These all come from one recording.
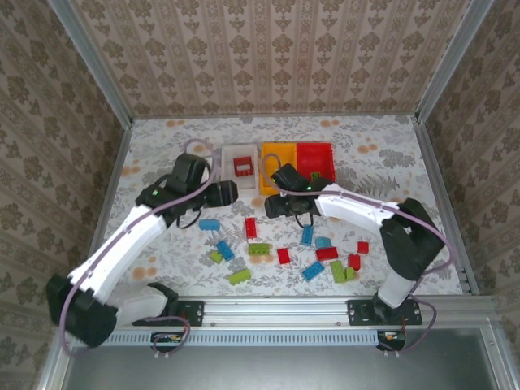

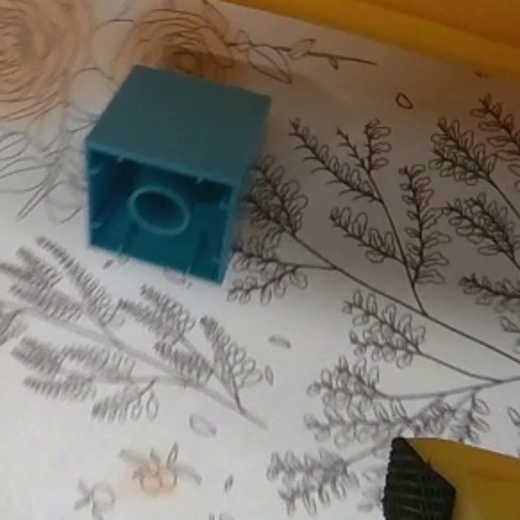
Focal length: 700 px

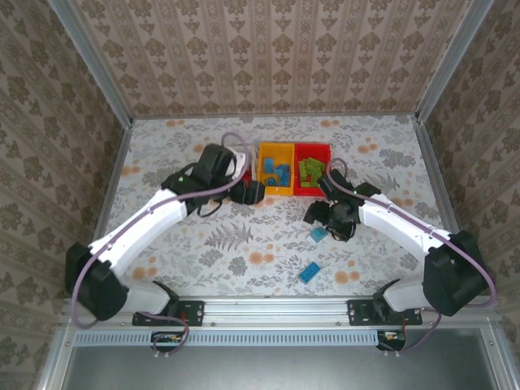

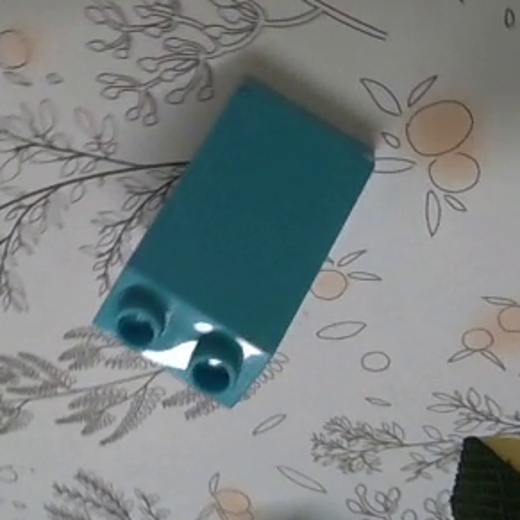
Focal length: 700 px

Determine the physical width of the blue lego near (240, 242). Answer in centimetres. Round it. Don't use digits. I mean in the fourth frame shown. Three centimetres.
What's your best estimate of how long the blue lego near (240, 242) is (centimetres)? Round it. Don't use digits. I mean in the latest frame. Six centimetres.
